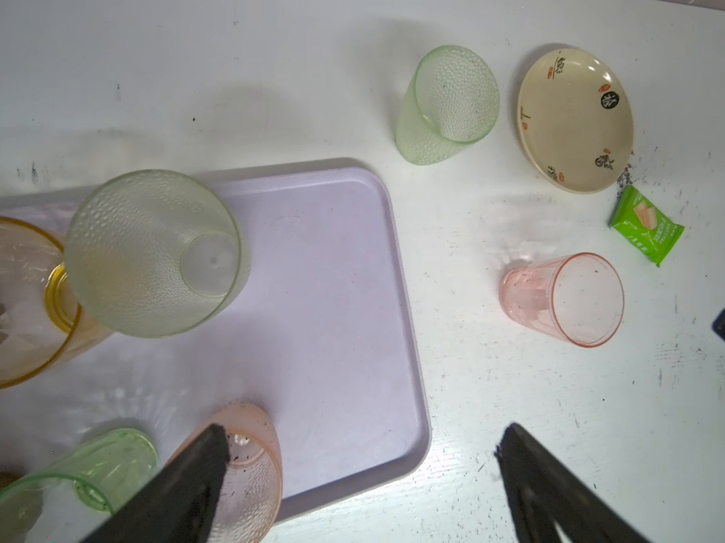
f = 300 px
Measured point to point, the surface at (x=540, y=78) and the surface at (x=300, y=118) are 26.8 cm apart.
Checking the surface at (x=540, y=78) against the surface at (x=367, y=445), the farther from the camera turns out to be the surface at (x=540, y=78).
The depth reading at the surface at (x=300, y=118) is 28.4 cm.
